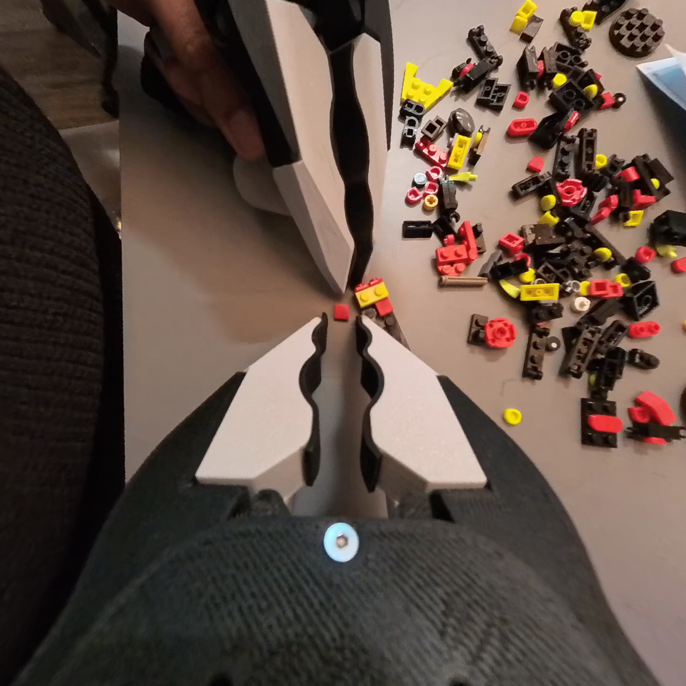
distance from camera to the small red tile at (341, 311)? approx. 6.1 inches
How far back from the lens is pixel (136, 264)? approx. 6.2 inches
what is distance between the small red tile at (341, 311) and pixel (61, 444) approx. 5.4 inches
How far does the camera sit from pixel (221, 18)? approx. 3.1 inches
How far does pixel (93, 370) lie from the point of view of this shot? approx. 5.2 inches
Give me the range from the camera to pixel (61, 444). approx. 4.8 inches
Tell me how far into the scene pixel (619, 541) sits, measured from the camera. approx. 5.7 inches
